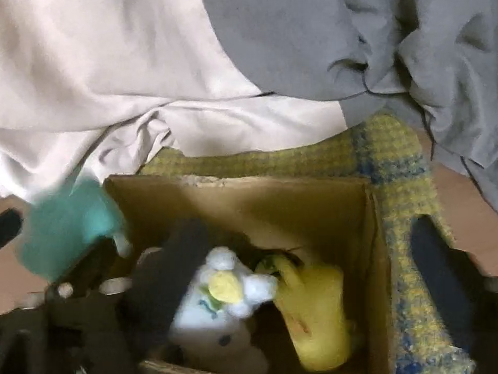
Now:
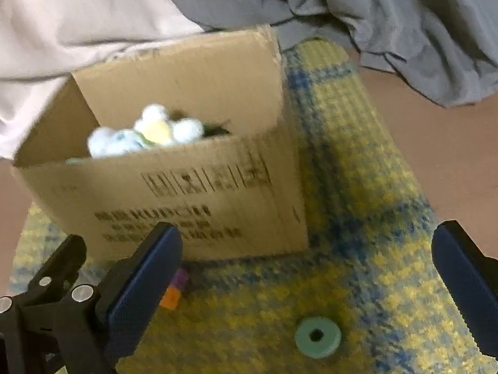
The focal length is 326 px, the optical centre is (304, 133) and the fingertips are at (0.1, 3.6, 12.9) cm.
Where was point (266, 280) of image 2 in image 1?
out of view
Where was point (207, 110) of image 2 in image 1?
[277, 236]
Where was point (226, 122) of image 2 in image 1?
[297, 248]
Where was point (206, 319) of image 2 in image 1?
out of view
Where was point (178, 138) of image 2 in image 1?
[252, 298]
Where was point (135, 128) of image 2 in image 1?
[201, 281]
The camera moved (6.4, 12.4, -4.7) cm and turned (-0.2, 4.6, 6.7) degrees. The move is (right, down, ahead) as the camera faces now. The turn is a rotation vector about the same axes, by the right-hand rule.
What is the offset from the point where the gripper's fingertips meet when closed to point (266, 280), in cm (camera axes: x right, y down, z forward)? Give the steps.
In image 1: out of view, so can't triangulate
Estimated depth ≈ 26.4 cm
Right of the camera ≈ -3.3 cm
Down from the camera ≈ 12.9 cm
Offset = (right, down, depth) - fingertips = (-3.3, 12.9, 26.4) - (0.1, 3.6, 12.9) = (-3.4, 9.3, 13.5) cm
Is that point where the fingertips would close? no
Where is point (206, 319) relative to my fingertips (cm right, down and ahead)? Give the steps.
In image 1: out of view, so can't triangulate
Estimated depth ≈ 23.9 cm
Right of the camera ≈ -8.5 cm
Down from the camera ≈ 16.0 cm
Offset = (right, down, depth) - fingertips = (-8.5, 16.0, 23.9) - (0.1, 3.6, 12.9) = (-8.6, 12.4, 11.0) cm
Is that point where the fingertips would close? no
